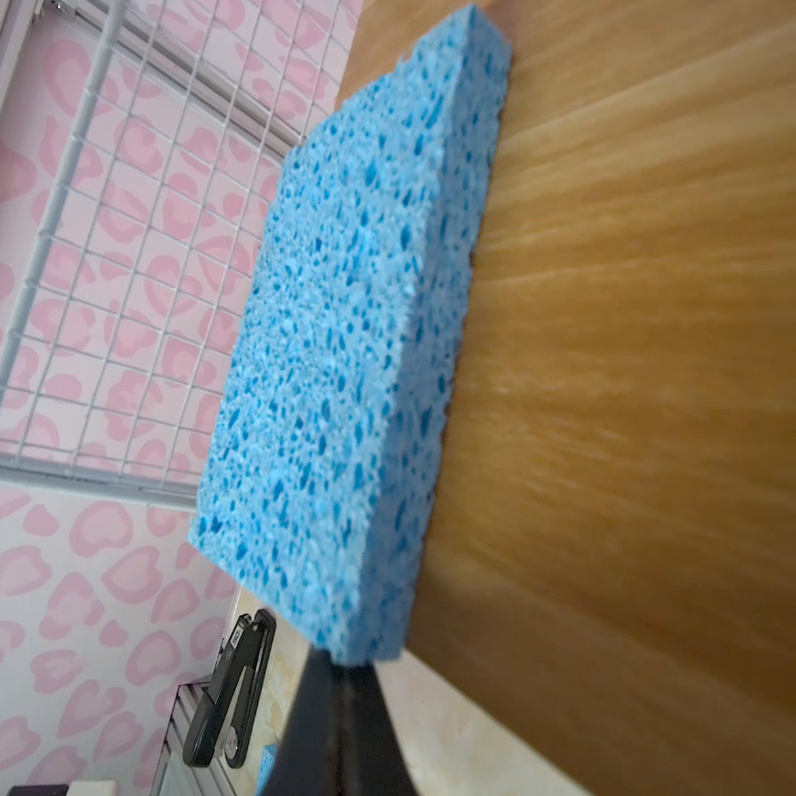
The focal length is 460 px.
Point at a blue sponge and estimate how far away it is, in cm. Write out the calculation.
Location: (350, 348)
Opposite edges: (290, 623), (401, 63)
Span in pixels = √((401 − 290)² + (623 − 63)²) = 571 px
Actual span ≈ 11.5 cm
Depth = focal length × actual span / span in pixels = 460 × 11.5 / 571 = 9.3 cm
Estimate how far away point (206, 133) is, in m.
0.58
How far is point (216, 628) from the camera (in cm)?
68.0
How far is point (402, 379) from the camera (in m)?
0.08
